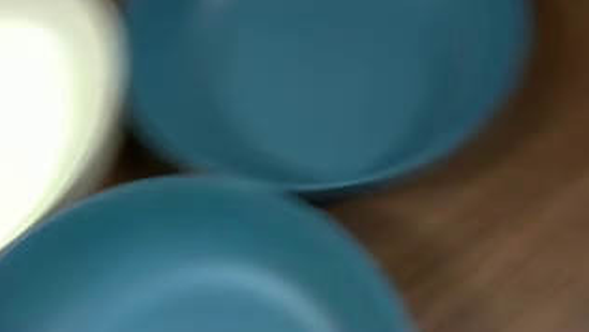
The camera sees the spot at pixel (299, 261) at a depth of 26.8 cm.
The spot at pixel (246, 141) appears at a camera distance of 33.0 cm.
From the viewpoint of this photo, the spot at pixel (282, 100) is 33.9 cm away.
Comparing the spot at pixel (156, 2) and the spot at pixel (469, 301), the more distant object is the spot at pixel (156, 2).
